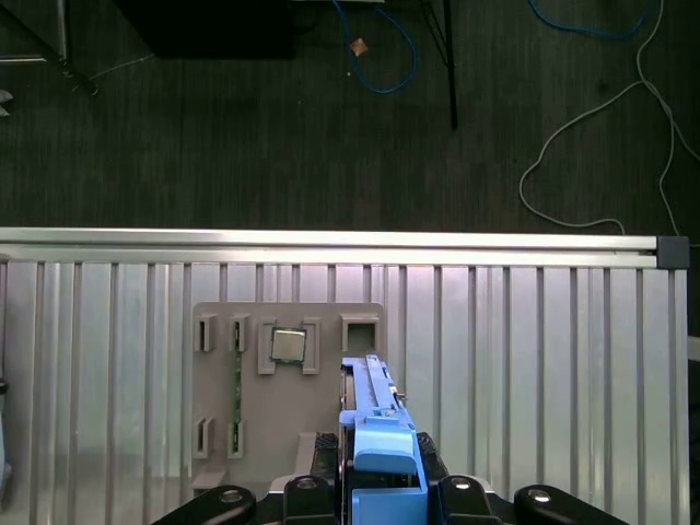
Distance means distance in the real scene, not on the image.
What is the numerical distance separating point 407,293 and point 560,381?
203 mm

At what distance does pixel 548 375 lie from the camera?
0.490m

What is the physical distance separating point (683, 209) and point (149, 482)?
1635 mm

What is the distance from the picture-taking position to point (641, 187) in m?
1.373

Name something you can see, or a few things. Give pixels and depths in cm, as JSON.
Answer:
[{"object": "disk", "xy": [370, 410], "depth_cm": 15.4}]

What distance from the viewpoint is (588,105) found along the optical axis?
1.375 metres

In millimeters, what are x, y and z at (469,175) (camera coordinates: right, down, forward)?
(371, -287, 1343)

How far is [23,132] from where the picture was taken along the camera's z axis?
4.210ft

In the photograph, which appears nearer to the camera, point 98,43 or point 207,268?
point 207,268

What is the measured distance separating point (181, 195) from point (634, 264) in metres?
1.182

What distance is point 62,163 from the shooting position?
1.287 meters

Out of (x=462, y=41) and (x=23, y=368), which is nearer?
(x=23, y=368)

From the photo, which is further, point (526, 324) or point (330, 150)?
point (330, 150)

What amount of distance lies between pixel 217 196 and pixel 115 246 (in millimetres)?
867

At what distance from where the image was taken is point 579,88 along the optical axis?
4.515 feet

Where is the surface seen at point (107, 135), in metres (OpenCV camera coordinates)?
(-0.734, -0.401, 1.296)

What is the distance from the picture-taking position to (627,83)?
138.7 cm

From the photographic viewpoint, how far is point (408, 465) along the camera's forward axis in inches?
4.84
